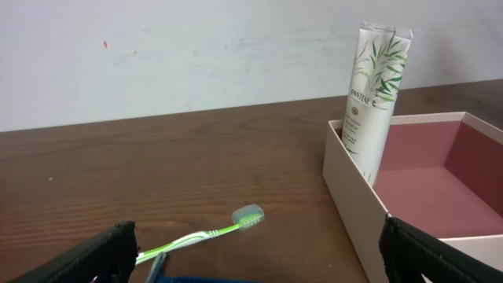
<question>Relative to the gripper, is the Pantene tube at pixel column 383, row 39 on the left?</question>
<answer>no</answer>
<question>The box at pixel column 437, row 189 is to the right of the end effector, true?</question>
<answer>yes</answer>
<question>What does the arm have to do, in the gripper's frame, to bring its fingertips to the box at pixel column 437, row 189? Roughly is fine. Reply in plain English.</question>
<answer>It's 10 inches right, 6 inches down and 9 inches forward.</answer>
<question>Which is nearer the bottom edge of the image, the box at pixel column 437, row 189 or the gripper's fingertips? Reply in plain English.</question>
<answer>The gripper's fingertips are closer to the bottom edge than the box at pixel column 437, row 189.</answer>
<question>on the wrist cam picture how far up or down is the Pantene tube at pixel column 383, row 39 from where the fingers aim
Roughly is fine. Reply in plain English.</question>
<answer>Should be 2 inches up.</answer>
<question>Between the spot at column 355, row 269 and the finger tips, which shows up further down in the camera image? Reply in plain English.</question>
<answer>In the camera image, the spot at column 355, row 269 appears further down.</answer>
